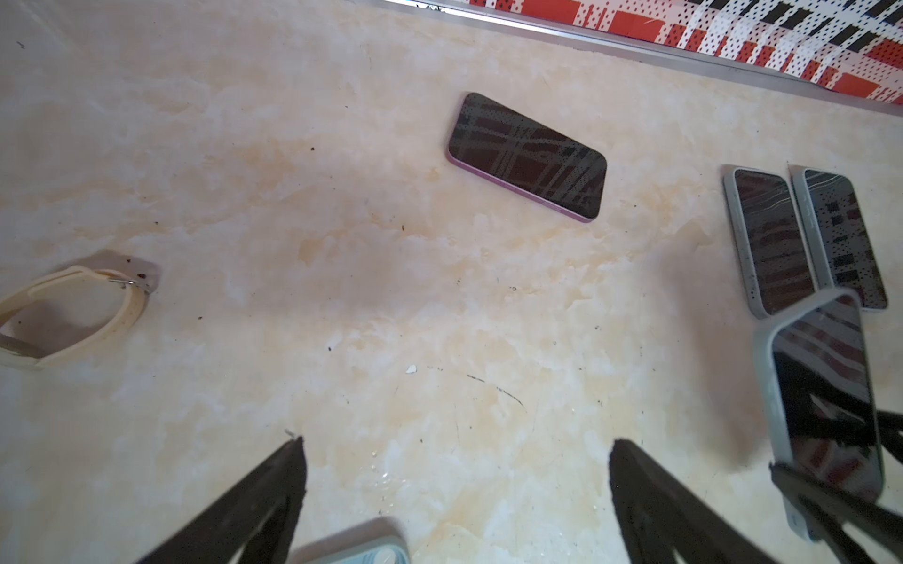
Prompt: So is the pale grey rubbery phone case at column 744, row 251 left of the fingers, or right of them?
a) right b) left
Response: a

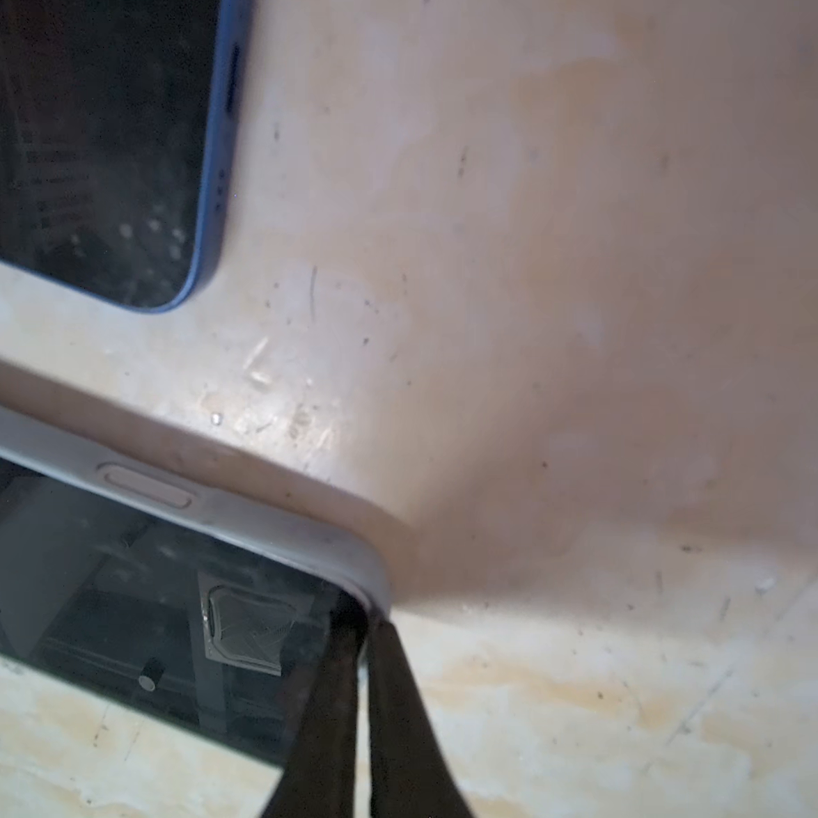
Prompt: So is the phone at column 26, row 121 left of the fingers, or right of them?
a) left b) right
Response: a

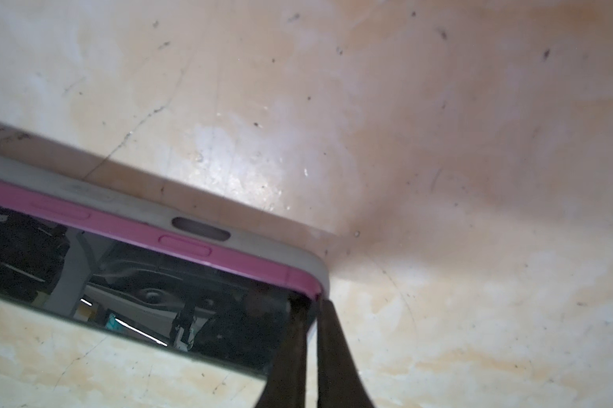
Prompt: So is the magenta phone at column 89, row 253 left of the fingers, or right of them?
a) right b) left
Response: b

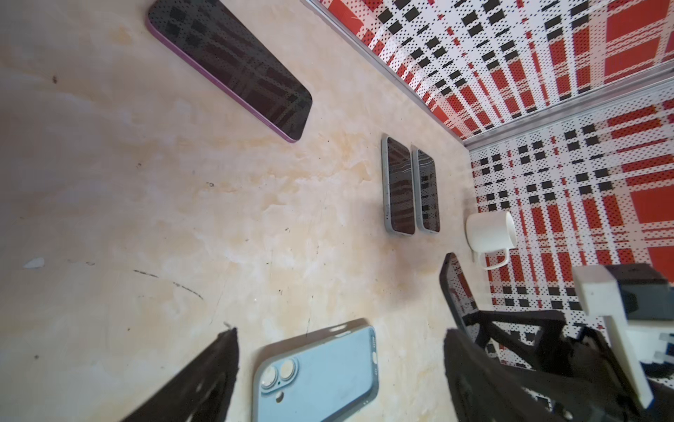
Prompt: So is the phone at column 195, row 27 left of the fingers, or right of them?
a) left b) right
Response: a

